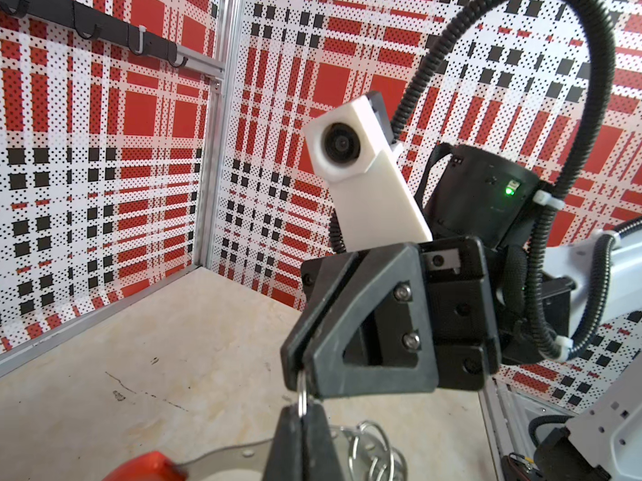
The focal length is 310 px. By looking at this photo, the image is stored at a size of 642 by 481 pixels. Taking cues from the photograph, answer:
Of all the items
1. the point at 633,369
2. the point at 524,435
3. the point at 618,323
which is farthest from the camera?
the point at 618,323

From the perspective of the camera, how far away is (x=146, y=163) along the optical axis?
1.961ft

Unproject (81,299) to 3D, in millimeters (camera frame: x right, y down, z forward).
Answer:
(-467, 108, 563)

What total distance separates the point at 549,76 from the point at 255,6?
0.578 m

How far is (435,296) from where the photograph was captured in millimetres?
158

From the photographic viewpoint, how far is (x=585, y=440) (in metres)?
0.358

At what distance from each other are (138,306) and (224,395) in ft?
0.886

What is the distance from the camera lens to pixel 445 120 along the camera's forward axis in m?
0.612

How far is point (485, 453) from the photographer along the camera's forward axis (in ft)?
1.700

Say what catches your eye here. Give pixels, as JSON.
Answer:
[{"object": "keyring", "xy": [380, 470]}]

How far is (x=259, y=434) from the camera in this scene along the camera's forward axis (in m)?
0.431

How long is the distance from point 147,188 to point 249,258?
0.298 meters

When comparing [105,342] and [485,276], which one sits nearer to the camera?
[485,276]

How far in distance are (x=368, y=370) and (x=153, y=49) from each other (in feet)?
1.896

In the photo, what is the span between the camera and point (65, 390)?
405 mm

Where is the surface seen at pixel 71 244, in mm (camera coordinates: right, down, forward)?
(-439, 7, 510)

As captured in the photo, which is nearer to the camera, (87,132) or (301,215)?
(87,132)

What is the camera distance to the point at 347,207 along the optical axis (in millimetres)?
181
